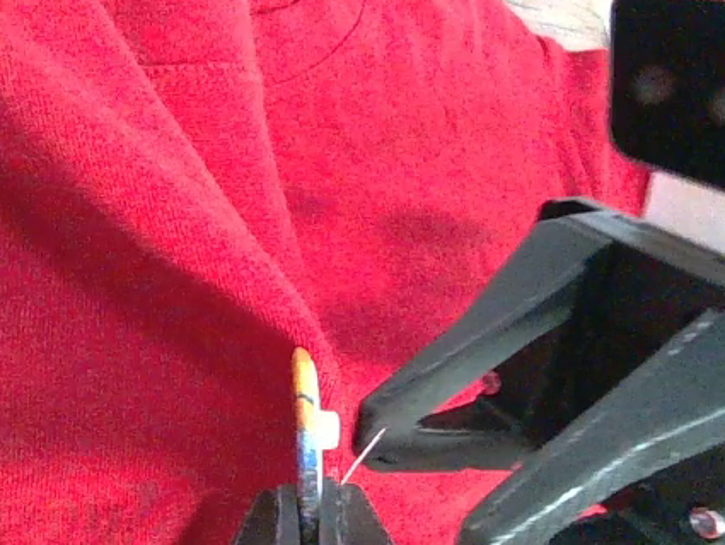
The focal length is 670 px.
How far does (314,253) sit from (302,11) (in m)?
0.082

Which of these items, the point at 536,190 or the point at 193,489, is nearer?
the point at 193,489

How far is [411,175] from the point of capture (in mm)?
242

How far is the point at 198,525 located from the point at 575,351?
10.2 centimetres

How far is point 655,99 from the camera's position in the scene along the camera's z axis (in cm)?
15.8

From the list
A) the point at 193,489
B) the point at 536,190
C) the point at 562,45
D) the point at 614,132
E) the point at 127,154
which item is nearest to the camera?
the point at 127,154

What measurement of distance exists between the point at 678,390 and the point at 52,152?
0.122 metres

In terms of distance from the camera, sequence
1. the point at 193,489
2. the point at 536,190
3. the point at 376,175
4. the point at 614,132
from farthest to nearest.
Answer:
the point at 536,190 > the point at 376,175 > the point at 614,132 > the point at 193,489

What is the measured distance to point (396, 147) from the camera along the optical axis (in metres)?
0.238

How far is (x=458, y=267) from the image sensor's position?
25.3 cm

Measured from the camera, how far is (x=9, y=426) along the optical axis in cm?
11.9

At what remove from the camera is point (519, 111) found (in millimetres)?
321

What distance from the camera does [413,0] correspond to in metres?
0.264

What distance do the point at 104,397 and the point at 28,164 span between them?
0.155ft

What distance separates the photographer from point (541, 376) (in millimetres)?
174

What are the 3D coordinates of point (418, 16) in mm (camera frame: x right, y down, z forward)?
(21, -100, 265)

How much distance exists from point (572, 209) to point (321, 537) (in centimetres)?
15.1

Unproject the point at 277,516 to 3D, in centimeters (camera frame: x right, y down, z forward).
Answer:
(-1.0, 3.0, 8.0)

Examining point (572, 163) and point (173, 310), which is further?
point (572, 163)

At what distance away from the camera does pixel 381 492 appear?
19.6 cm

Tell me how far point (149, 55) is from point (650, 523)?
0.160 m

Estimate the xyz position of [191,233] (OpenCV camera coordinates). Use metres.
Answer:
(-0.031, -0.007, 0.118)

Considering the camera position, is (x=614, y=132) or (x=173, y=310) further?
(x=614, y=132)
